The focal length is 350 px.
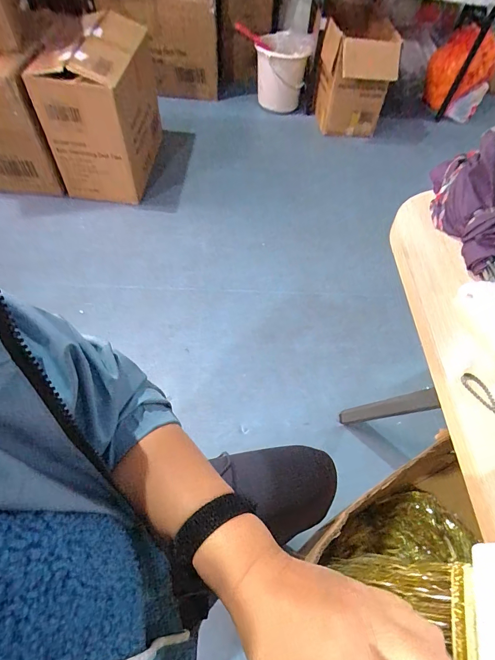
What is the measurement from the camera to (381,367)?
1281 mm

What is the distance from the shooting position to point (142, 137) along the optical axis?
1.76 m

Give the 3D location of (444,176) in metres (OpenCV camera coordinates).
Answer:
(0.316, -0.229, 0.593)

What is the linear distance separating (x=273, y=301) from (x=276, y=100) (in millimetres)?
1576

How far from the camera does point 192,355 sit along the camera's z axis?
4.320 ft

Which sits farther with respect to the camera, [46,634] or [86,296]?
[86,296]

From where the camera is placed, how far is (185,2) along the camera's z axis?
6.901ft

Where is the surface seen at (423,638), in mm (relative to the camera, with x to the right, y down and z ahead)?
(102, 178, 166)

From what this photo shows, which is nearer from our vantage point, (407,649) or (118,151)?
(407,649)

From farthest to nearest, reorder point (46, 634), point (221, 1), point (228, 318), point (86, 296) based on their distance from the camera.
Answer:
point (221, 1) → point (86, 296) → point (228, 318) → point (46, 634)

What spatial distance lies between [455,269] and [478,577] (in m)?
0.43

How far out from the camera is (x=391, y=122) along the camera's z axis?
96.96 inches

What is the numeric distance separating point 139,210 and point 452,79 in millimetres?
1996

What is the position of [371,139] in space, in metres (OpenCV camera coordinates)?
(0.757, -1.080, 2.304)

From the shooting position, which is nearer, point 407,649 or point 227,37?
point 407,649

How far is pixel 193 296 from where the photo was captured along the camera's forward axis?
1.52m

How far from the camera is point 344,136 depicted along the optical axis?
7.555 ft

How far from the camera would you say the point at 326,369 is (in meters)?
1.27

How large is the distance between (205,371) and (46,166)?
61.36 inches

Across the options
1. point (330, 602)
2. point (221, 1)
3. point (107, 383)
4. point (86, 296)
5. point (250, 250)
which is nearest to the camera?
point (330, 602)

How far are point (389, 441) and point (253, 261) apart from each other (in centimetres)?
100.0

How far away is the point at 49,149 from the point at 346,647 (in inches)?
92.16

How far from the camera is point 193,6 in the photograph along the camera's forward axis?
81.09 inches
